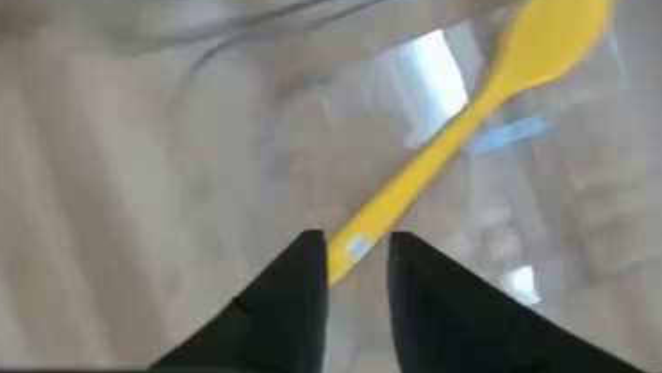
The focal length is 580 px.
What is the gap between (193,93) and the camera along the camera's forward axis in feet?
1.004

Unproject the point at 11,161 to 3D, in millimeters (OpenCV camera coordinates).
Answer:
(-179, -14, 315)

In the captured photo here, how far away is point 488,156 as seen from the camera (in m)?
0.300

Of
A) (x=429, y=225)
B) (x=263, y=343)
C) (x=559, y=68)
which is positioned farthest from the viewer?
(x=429, y=225)

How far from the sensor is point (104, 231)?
31.6cm

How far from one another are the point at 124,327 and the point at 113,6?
0.177m

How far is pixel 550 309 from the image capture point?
30.7 cm

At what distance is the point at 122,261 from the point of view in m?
0.317

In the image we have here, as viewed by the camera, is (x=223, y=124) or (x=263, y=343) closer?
(x=263, y=343)

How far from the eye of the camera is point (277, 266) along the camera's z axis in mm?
87

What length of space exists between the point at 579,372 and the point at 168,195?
0.908 feet

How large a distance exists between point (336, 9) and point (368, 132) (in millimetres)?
66

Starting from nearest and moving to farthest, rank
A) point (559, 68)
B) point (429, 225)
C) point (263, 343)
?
point (263, 343), point (559, 68), point (429, 225)

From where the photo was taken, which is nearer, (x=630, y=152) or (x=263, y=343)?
(x=263, y=343)

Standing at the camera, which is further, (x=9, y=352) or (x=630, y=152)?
(x=9, y=352)

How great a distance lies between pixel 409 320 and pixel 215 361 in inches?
1.53

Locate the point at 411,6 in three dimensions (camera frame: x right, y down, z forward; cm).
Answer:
(4.1, -9.3, 29.5)

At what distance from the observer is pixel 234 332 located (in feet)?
0.221

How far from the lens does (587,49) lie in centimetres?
27.9

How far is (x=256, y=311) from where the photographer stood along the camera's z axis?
0.239ft

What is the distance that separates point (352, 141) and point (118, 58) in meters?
0.135

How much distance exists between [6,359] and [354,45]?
26.4cm

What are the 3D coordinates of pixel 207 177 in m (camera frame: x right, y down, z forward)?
(-0.067, -0.005, 0.310)
